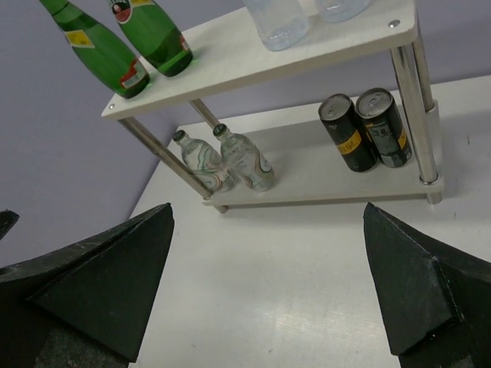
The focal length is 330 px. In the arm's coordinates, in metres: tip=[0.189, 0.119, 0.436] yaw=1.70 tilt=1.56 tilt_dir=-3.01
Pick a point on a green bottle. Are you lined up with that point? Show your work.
Green bottle: at (146, 25)
Spot straight below the gripper: (419, 366)
Gap right in the picture ≈ -0.203 m
Gap up in the picture ≈ 0.360 m
Picture right, in the arm's axes = (cos(yaw), sin(yaw)) = (cos(1.70), sin(1.70)) = (-0.129, 0.992)
Picture up, in the arm's axes = (-sin(yaw), cos(yaw)) = (-0.992, -0.129)
Move = gap right × picture right + gap up × picture up = -0.203 × (-0.129, 0.992) + 0.360 × (-0.992, -0.129) = (-0.331, -0.248) m
Goal = tip + move = (0.189, 0.119) + (-0.331, -0.248) = (-0.142, -0.129) m
Length of the move = √((-0.331)² + (-0.248)²) = 0.414 m
Lined up (within 0.02 m)? 0.414 ≥ 0.02, so no
